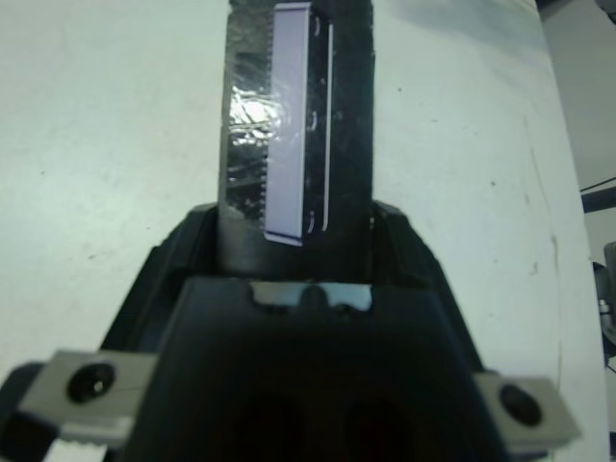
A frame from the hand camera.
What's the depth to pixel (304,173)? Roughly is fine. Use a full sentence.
The distance between the camera and pixel (304,173) comes out to 4 inches.
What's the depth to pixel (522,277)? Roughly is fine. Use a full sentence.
The distance between the camera and pixel (522,277) comes out to 7 inches.
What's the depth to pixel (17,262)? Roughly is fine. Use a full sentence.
The distance between the camera and pixel (17,262) comes out to 4 inches.
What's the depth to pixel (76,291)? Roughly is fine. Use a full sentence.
The distance between the camera and pixel (76,291) comes out to 5 inches.
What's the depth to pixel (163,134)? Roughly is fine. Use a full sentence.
The distance between the camera and pixel (163,134) comes out to 6 inches.
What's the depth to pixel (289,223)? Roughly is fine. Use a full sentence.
The distance between the camera and pixel (289,223) comes out to 4 inches.
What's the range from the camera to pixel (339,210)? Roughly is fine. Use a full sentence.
The camera sees pixel (339,210) at a depth of 4 inches.
